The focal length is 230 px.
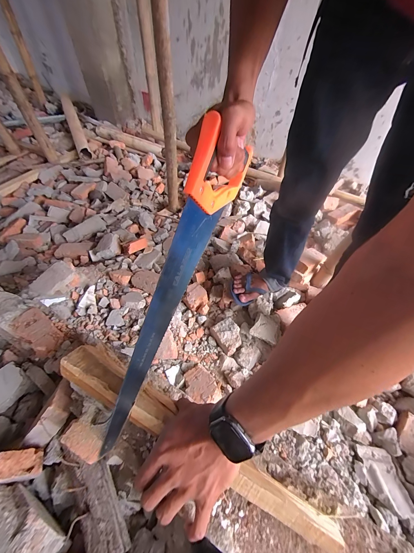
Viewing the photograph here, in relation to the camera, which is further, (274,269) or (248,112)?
(274,269)

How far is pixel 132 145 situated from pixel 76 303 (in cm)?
158.9

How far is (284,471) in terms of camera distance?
337mm

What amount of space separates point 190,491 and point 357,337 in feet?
0.823

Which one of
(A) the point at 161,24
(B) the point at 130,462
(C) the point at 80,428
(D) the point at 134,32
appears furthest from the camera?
(D) the point at 134,32

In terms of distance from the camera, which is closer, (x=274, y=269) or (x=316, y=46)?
(x=316, y=46)

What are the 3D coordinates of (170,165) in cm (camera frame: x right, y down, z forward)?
(-18.8, -56.4, 118.4)

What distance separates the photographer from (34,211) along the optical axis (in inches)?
48.77

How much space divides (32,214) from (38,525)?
128.7 cm

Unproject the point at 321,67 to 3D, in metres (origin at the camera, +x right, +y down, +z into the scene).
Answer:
(0.198, -0.361, 0.403)

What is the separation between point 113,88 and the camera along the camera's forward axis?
1.822m

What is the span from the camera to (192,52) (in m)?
1.524

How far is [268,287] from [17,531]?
77.2cm

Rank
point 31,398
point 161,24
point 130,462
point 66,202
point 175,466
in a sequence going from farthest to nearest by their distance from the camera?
point 66,202 → point 161,24 → point 31,398 → point 130,462 → point 175,466

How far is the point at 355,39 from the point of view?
0.351 m

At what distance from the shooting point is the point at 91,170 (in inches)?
60.64

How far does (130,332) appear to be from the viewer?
0.726m

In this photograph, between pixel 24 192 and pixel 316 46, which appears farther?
pixel 24 192

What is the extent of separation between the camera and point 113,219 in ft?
4.205

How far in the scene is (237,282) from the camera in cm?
83.0

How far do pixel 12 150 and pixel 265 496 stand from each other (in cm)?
225.4

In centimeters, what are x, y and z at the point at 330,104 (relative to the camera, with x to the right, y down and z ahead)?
(22.2, -30.8, 41.9)

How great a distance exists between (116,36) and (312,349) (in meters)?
2.379
